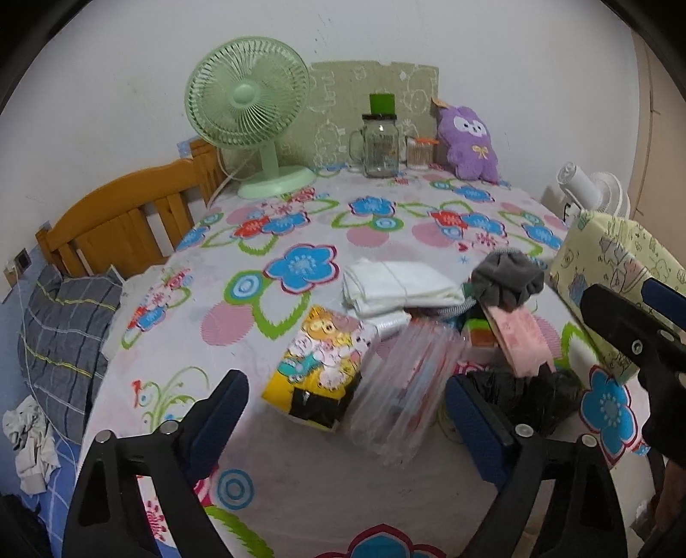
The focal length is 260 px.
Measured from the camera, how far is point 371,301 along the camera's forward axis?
0.189 metres

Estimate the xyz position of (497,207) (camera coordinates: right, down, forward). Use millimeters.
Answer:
(279, -169, 405)

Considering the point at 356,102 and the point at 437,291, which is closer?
the point at 437,291

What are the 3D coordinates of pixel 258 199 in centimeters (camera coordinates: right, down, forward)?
(-17.1, -19.7, 47.4)

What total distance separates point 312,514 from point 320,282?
211mm

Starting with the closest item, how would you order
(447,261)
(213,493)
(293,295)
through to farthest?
(213,493) → (293,295) → (447,261)

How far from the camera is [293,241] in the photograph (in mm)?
337

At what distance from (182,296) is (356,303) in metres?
0.212

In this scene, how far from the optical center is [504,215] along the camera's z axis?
380 mm

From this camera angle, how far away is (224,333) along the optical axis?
22.6cm

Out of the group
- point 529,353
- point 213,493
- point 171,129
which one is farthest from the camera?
point 171,129

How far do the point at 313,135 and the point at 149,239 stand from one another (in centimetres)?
58.9

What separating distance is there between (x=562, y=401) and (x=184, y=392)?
27.6 centimetres

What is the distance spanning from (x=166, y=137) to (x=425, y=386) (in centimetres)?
78.9

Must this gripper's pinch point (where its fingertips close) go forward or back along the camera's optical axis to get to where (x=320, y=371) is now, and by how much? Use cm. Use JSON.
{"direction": "forward", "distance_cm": 2.9}

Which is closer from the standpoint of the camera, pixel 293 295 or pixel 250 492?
pixel 250 492

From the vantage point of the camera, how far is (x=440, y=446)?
0.143m

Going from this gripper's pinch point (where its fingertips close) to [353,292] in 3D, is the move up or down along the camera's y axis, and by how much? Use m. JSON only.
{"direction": "up", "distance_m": 0.040}

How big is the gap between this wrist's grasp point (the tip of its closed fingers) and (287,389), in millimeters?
49

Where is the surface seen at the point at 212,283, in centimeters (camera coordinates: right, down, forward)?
(-15.7, -2.0, 28.3)

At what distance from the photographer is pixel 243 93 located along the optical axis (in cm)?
29.8

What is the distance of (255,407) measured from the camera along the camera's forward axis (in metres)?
0.172

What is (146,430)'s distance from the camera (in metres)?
0.149

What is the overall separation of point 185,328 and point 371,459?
0.212m

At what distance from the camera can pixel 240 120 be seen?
33.6 cm

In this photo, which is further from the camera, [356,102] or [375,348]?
[356,102]

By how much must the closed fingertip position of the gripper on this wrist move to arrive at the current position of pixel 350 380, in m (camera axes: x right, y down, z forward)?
(0.003, 0.014, 0.023)
